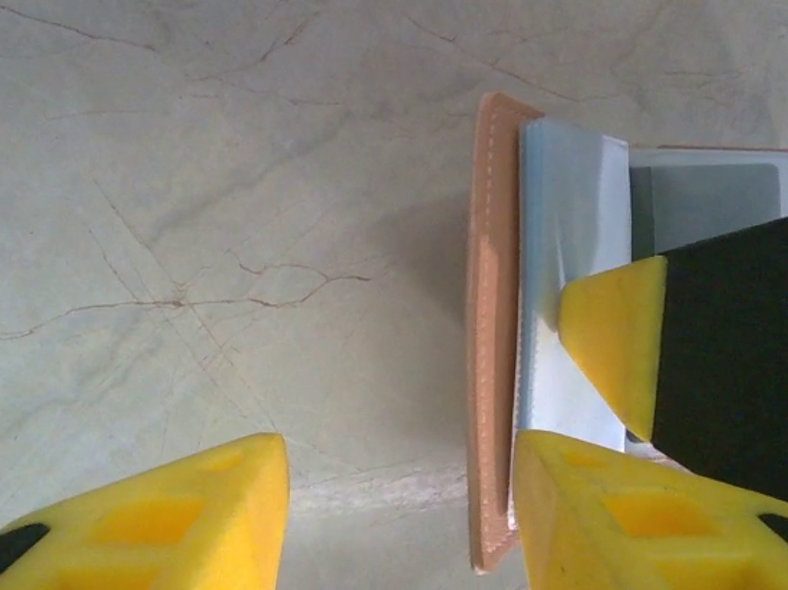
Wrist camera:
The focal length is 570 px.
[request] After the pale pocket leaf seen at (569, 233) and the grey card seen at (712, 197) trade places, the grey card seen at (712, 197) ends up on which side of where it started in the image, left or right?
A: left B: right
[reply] A
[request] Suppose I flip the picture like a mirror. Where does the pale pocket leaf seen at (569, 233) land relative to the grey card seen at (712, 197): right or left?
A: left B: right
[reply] B
